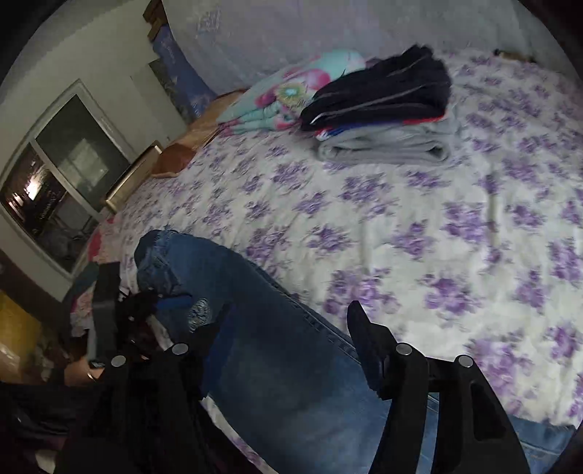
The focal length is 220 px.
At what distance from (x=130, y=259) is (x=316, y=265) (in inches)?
21.35

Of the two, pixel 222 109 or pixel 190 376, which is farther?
pixel 222 109

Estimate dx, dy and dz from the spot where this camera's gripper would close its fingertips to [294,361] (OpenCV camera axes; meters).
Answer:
(0.000, 0.053, 0.034)

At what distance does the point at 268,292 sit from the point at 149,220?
586 millimetres

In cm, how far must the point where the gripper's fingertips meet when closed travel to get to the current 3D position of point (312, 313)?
6.0

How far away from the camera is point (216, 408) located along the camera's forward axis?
202mm

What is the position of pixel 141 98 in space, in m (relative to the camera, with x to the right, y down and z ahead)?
(-1.204, -1.196, 1.173)

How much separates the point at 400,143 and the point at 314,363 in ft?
1.04

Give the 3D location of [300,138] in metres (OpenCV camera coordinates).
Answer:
(0.017, -0.248, 0.466)

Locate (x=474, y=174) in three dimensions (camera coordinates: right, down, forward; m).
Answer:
(0.256, -0.104, 0.227)

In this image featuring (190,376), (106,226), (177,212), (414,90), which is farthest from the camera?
(106,226)

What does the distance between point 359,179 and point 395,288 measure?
18.8 centimetres

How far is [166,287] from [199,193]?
0.985 feet

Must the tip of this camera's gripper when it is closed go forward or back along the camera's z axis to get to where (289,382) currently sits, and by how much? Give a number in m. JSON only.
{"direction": "forward", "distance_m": 0.026}

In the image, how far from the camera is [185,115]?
1.48 metres

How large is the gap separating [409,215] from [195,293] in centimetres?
28.9

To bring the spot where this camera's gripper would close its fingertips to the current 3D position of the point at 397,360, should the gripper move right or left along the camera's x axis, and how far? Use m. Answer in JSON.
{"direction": "right", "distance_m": 0.037}

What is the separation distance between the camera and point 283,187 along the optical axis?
0.39m

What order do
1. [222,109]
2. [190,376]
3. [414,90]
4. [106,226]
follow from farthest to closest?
1. [222,109]
2. [106,226]
3. [414,90]
4. [190,376]

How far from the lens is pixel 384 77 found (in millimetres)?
232

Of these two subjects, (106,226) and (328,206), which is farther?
(106,226)

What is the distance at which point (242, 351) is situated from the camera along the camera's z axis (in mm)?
188

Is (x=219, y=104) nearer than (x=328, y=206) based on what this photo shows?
No

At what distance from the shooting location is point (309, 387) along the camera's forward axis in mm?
146

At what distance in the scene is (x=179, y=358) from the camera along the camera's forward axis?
68mm

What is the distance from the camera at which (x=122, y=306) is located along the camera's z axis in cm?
23.4

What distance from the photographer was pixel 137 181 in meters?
1.37
